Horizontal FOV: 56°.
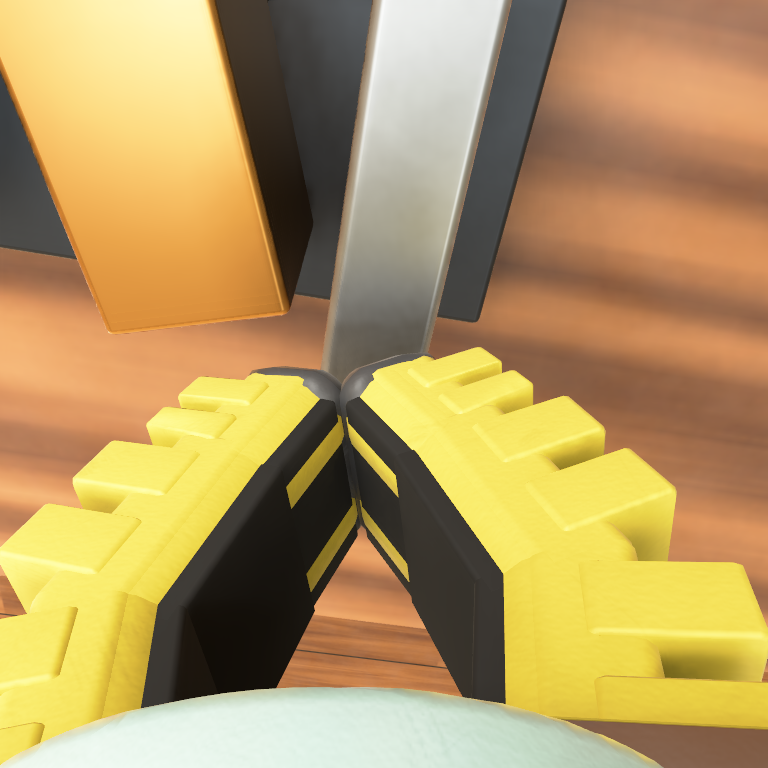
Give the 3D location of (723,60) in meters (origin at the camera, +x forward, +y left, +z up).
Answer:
(0.181, -0.086, 0.082)

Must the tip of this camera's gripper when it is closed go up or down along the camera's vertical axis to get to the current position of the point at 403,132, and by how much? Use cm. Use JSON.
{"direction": "up", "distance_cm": 5.4}

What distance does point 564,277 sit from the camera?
21.5 cm

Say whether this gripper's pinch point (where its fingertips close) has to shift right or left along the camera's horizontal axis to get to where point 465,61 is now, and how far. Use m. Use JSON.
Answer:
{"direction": "right", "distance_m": 0.017}

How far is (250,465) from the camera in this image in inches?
3.80

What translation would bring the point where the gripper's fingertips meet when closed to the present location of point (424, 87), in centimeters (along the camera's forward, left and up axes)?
(-0.8, -1.1, 6.0)

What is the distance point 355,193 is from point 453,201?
1.6 cm

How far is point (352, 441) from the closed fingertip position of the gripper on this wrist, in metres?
0.008

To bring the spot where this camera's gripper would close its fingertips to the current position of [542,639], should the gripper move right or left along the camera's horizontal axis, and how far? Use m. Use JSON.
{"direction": "right", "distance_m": 0.020}

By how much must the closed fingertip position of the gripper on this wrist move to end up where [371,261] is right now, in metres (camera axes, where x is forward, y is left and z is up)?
(0.008, -0.003, 0.036)

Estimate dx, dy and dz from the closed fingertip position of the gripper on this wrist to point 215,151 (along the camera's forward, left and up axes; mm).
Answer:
(12, 25, 56)

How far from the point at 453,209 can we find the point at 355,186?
17 mm

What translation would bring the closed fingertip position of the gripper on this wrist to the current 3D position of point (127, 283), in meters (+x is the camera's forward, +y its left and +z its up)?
(0.027, 0.046, 0.035)

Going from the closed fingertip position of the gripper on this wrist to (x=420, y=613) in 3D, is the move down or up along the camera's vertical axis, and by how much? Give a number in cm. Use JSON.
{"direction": "down", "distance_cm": 2.0}

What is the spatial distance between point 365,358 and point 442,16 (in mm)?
60

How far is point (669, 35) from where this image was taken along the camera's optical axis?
0.585 feet

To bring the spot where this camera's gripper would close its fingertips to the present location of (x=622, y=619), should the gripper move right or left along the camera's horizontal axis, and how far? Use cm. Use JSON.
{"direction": "right", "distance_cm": 2.7}

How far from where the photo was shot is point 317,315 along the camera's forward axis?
0.224 meters

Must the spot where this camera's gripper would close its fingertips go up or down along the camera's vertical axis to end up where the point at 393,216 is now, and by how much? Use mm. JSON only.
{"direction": "up", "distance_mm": 43}

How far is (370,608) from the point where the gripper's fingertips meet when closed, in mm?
201
